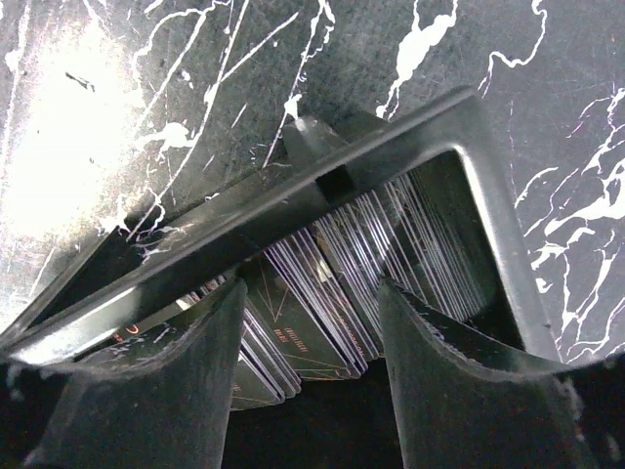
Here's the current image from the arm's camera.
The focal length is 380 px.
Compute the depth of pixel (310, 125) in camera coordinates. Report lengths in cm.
13.4cm

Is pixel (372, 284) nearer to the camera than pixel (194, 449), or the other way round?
pixel (194, 449)

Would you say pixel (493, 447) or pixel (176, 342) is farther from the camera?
pixel (176, 342)

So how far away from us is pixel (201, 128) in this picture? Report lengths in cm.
14.7cm

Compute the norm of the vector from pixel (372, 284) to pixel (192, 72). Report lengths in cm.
10.8cm

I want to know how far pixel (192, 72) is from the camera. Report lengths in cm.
13.8cm

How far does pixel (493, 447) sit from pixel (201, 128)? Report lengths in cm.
13.6cm

